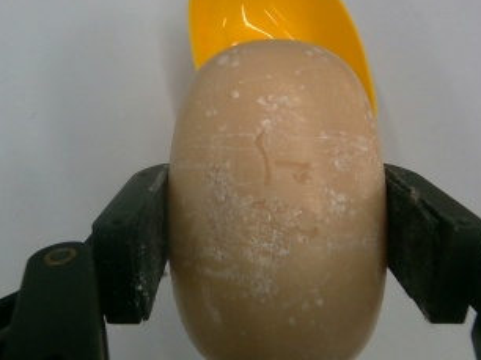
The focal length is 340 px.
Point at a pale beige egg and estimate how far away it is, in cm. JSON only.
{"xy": [279, 198], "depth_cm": 7.4}
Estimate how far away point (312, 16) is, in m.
0.172
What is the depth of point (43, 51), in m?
0.194
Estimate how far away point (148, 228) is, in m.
0.076
